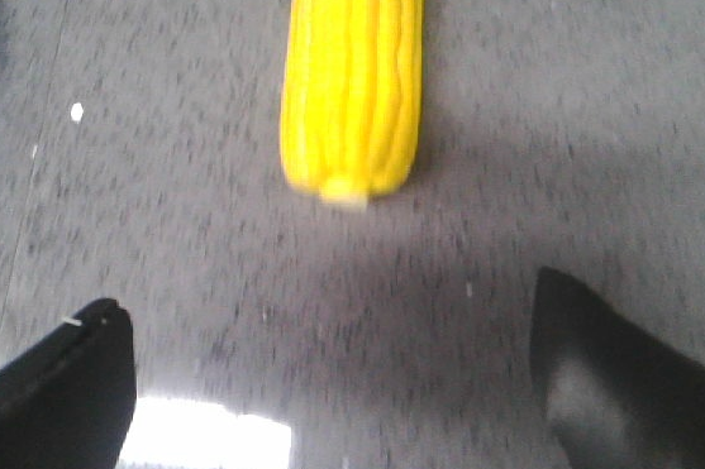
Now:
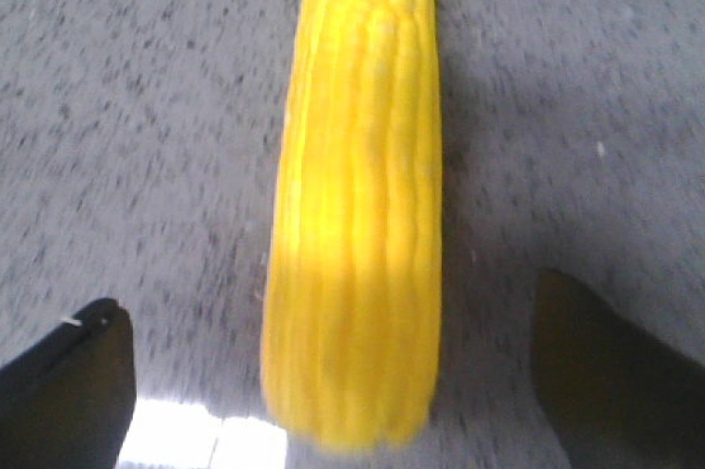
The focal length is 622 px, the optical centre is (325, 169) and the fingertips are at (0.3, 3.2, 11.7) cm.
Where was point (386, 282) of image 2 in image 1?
[377, 62]
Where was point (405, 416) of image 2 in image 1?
[392, 157]
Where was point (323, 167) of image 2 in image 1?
out of view
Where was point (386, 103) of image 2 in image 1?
out of view
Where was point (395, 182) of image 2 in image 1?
out of view
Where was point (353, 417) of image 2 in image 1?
[352, 150]
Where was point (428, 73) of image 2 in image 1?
out of view
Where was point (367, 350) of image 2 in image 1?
[362, 106]
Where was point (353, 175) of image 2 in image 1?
out of view
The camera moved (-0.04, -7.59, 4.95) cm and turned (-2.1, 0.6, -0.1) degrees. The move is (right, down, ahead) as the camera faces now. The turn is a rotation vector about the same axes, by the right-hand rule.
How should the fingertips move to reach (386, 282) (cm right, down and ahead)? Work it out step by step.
Same point in image 1: (377, 62)
Lens distortion: small
With the camera's turn undone = (377, 62) rotated by (2.1, -0.6, 0.1) degrees = (371, 39)
Disparity in y = 39 - 282 = -243 px
Pixels from centre = 39 - 169 = -130 px
Depth = (focal length × move down - pixels from centre × move ahead) / disparity = (622 × (-7.59) - (-130) × 4.95) / (-243) = (-4720.98 - (-643.5)) / (-243) = -4077.48 / (-243) = 16.8 cm
Right of the camera = (x - centre x) × depth / focal length = (386 - 325) × 16.8 / 622 = 1.6 cm
Down from the camera = (y - centre y) × depth / focal length = (282 - 169) × 16.8 / 622 = 3.1 cm
Offset = (right, down, depth) - fingertips = (1.6, 3.1, 16.8) - (0.3, 3.2, 11.7) = (1.3, -0.1, 5.1) cm
If I closed now, would that point be between the fingertips? no
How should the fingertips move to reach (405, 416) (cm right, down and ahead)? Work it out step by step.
Same point in image 1: (392, 157)
Lens distortion: small
With the camera's turn undone = (392, 157) rotated by (2.1, -0.6, 0.1) degrees = (386, 134)
Disparity in y = 134 - 416 = -282 px
Pixels from centre = 134 - 169 = -35 px
Depth = (focal length × move down - pixels from centre × move ahead) / disparity = (622 × (-7.59) - (-35) × 4.95) / (-282) = (-4720.98 - (-173.25)) / (-282) = -4547.73 / (-282) = 16.1 cm
Right of the camera = (x - centre x) × depth / focal length = (405 - 325) × 16.1 / 622 = 2.1 cm
Down from the camera = (y - centre y) × depth / focal length = (416 - 169) × 16.1 / 622 = 6.4 cm
Offset = (right, down, depth) - fingertips = (2.1, 6.4, 16.1) - (0.3, 3.2, 11.7) = (1.8, 3.2, 4.4) cm
If I closed now, would that point be between the fingertips? no
